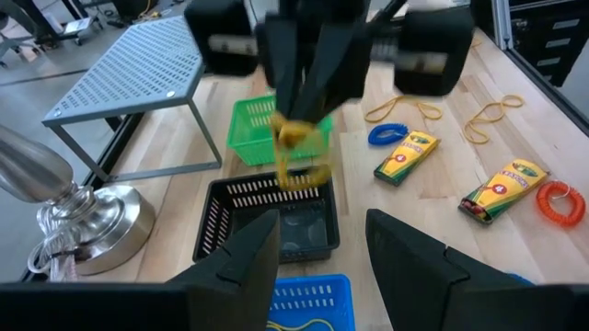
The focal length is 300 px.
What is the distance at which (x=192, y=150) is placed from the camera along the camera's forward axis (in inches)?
20.41

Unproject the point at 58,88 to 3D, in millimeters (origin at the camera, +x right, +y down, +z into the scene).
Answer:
(-2475, -828, 3057)

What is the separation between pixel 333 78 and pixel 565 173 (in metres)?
0.353

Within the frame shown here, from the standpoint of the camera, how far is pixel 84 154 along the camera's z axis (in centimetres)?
47.0

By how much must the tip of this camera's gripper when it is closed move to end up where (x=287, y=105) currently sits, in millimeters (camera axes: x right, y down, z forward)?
(-16, -56, 64)

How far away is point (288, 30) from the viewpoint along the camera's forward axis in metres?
0.185

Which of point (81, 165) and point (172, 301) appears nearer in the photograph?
point (172, 301)

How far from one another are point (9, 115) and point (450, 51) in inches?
155.35

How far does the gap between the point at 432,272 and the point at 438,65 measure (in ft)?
0.530

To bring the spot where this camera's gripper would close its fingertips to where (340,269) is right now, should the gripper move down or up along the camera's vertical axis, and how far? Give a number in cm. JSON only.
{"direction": "down", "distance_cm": 9.3}

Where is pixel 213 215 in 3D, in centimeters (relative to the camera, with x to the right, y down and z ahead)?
(-10.1, 5.7, 36.3)

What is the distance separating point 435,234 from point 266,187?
208 mm

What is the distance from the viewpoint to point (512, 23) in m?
0.624

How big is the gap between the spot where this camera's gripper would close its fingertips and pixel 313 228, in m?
0.264

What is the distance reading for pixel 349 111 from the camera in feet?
1.681

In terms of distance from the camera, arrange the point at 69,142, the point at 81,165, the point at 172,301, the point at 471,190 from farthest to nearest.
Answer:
the point at 81,165, the point at 69,142, the point at 471,190, the point at 172,301

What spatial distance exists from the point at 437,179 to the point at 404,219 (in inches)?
3.01

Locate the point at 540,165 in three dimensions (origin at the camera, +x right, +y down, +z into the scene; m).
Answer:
(0.306, -0.004, 0.370)

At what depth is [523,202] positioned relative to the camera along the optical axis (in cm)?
34.0

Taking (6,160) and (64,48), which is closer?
(6,160)

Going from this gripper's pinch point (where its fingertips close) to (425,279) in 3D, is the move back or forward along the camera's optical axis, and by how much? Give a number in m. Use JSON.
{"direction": "back", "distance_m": 0.042}

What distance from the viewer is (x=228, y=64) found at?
23.7cm

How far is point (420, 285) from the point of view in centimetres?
7.0

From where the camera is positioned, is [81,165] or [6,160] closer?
[6,160]

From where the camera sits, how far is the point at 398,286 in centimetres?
8.1

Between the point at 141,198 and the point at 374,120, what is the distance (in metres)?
0.371

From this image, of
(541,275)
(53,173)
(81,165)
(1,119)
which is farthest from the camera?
(1,119)
